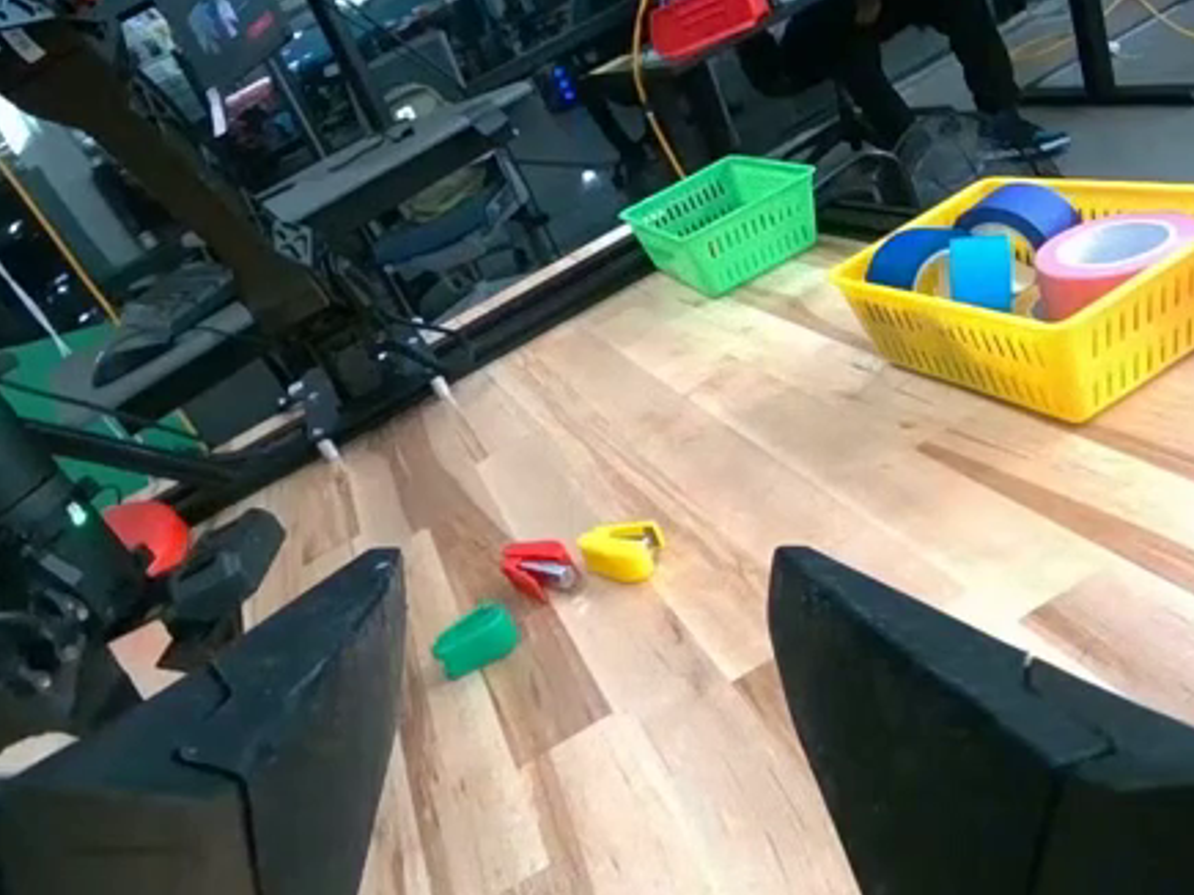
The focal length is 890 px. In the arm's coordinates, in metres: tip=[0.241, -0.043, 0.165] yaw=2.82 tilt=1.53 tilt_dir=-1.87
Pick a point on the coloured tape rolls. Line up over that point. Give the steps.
Coloured tape rolls: at (1041, 229)
Where the gripper would land: below the image
Offset right in the image ≈ 0.202 m
Offset up in the image ≈ 0.326 m
Image right, in the arm's axes = (cos(yaw), sin(yaw)) = (cos(2.82), sin(2.82)) = (-0.949, 0.316)
Image up, in the arm's axes = (-sin(yaw), cos(yaw)) = (-0.316, -0.949)
Move = offset right × image right + offset up × image up = 0.202 × (-0.949, 0.316) + 0.326 × (-0.316, -0.949) = (-0.295, -0.246) m
Goal = tip + move = (0.241, -0.043) + (-0.295, -0.246) = (-0.054, -0.289) m
Distance to move = √((-0.295)² + (-0.246)²) = 0.384 m
Lined up before the move (within 0.02 m)? 0.384 ≥ 0.02, so no
